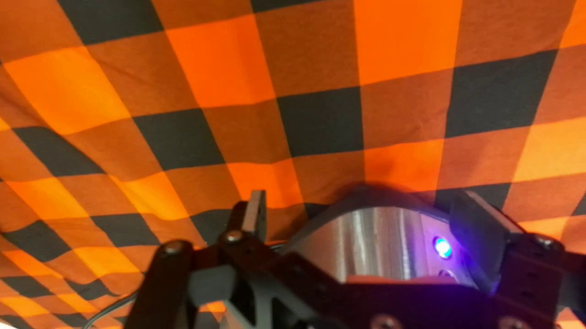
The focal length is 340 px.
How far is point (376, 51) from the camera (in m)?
0.14
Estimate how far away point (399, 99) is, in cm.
15.7
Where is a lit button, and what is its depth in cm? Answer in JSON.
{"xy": [442, 247], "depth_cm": 17.0}
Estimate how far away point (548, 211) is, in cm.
19.9
